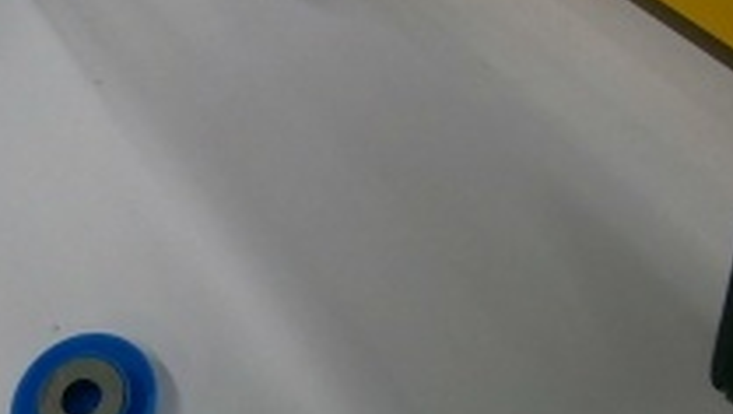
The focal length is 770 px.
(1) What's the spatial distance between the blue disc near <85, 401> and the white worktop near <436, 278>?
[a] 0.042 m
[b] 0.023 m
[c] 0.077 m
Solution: [c] 0.077 m
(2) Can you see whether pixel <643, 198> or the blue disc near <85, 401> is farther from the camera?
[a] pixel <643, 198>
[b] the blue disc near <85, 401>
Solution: [a] pixel <643, 198>
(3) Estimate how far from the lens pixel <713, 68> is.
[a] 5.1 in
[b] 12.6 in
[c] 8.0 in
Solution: [c] 8.0 in
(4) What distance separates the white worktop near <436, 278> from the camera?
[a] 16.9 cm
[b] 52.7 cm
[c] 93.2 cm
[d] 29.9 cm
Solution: [a] 16.9 cm
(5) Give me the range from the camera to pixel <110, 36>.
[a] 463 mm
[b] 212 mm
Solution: [b] 212 mm
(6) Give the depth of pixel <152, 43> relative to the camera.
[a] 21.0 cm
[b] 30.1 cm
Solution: [a] 21.0 cm
